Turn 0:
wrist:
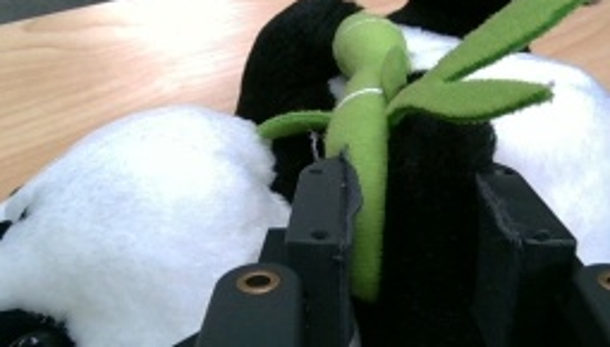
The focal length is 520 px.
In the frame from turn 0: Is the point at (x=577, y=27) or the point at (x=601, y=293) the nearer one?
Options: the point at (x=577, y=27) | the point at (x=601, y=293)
the point at (x=601, y=293)
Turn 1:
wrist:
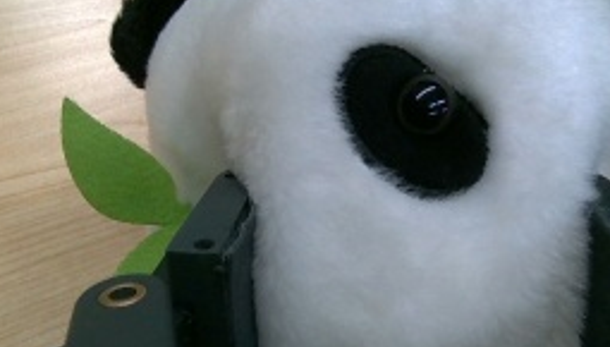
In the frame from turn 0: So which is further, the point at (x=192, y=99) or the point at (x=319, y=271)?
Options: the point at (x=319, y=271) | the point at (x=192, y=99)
the point at (x=192, y=99)
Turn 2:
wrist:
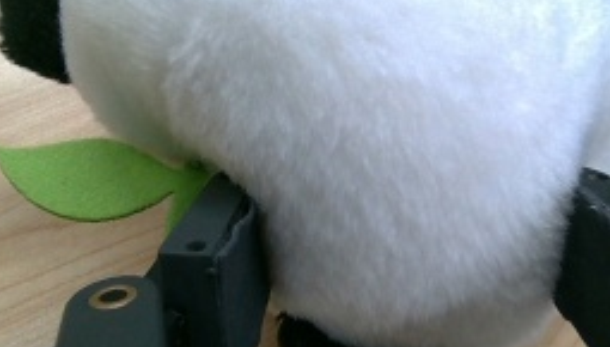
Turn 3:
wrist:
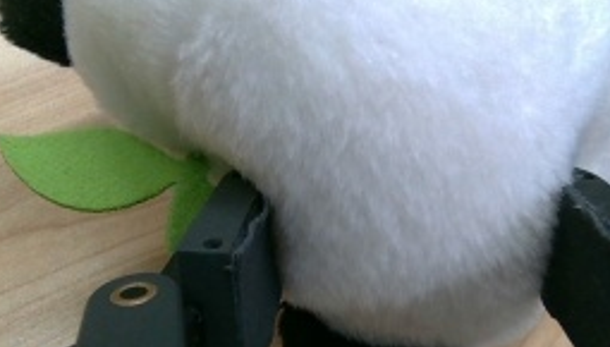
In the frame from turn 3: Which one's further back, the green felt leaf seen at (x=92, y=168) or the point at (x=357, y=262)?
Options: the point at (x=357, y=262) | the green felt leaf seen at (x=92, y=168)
the green felt leaf seen at (x=92, y=168)
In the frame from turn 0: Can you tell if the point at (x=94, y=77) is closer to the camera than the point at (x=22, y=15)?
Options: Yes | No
Yes
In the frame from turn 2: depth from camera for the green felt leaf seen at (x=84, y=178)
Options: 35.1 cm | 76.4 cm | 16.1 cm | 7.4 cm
16.1 cm
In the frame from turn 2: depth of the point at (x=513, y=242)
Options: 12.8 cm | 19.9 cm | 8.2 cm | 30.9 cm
8.2 cm
